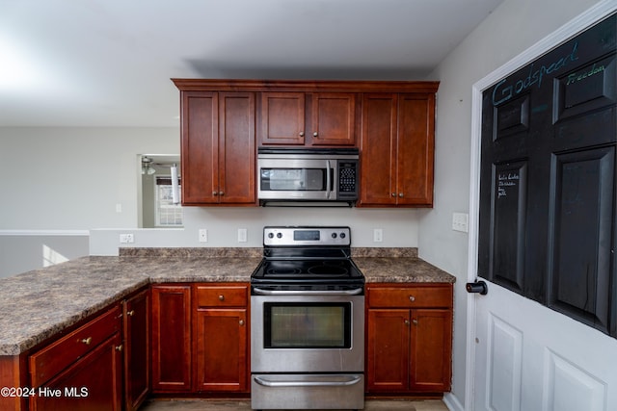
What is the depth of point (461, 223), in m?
1.768
